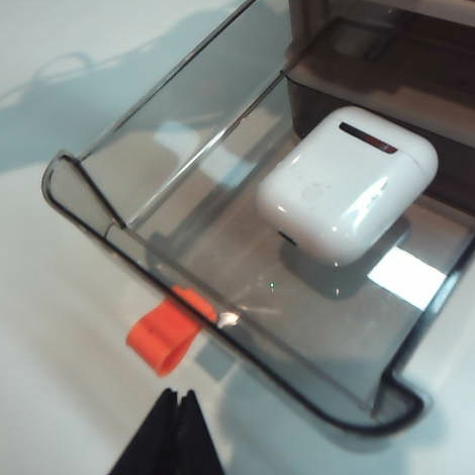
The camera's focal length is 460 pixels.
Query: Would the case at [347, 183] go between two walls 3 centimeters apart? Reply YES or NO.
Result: NO.
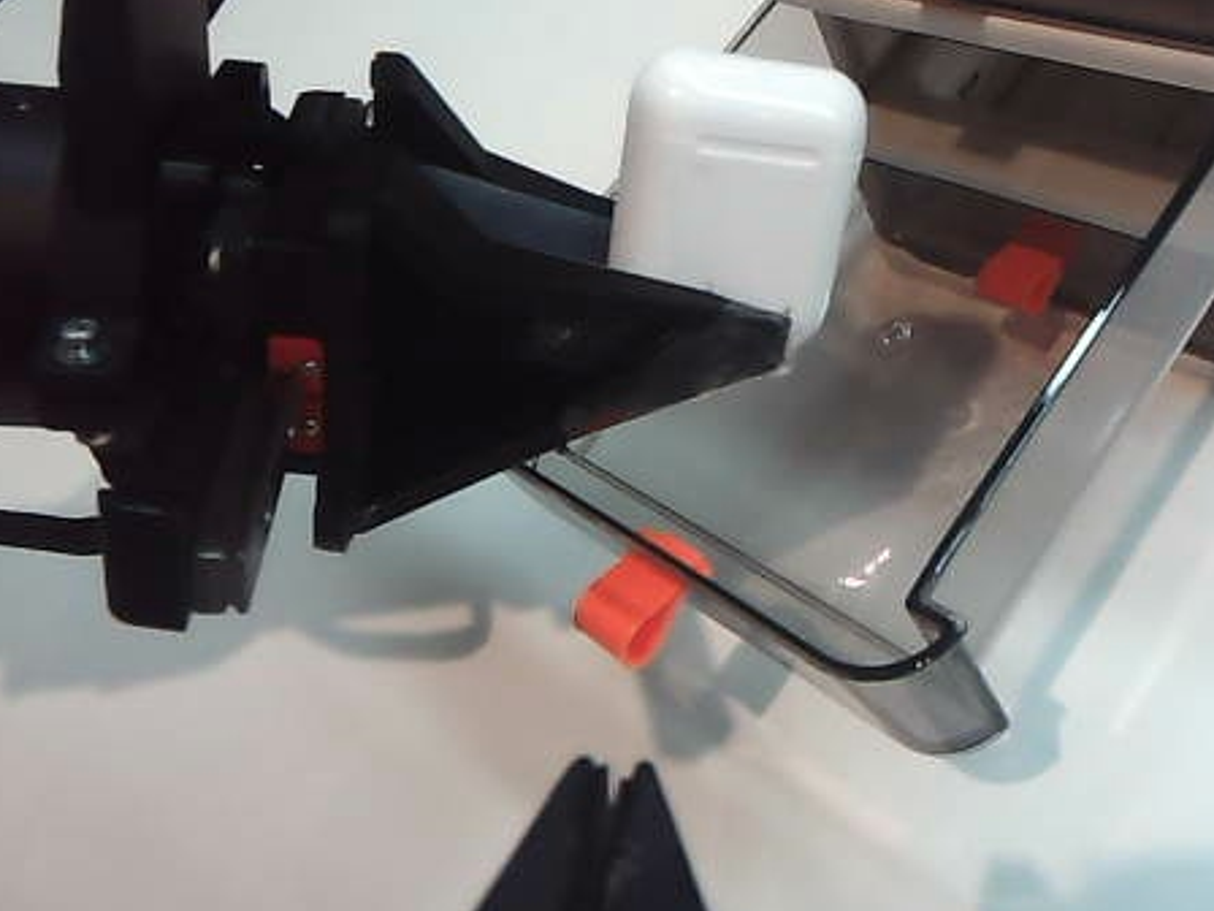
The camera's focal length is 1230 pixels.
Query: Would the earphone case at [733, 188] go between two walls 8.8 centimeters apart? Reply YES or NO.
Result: YES.
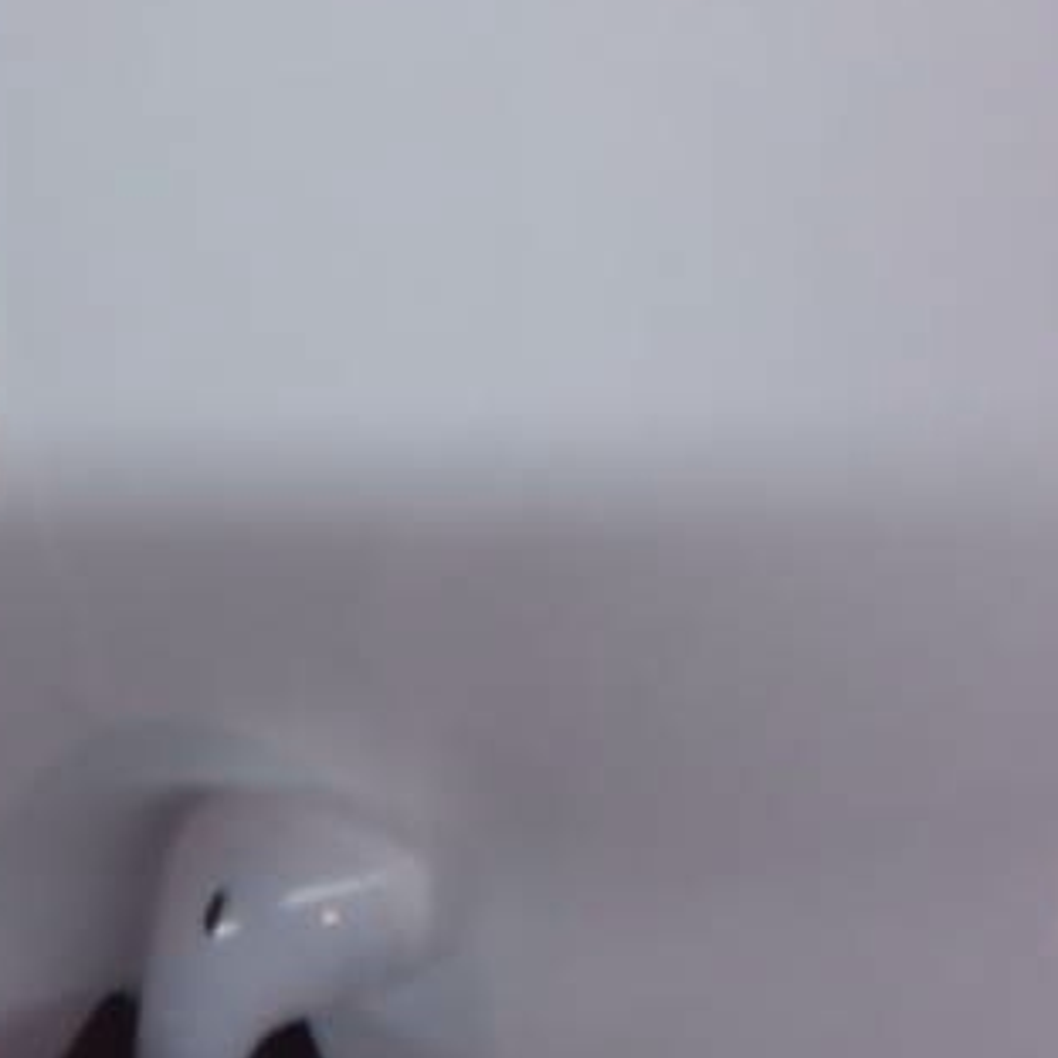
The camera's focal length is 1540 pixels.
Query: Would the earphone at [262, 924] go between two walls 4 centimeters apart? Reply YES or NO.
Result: YES.
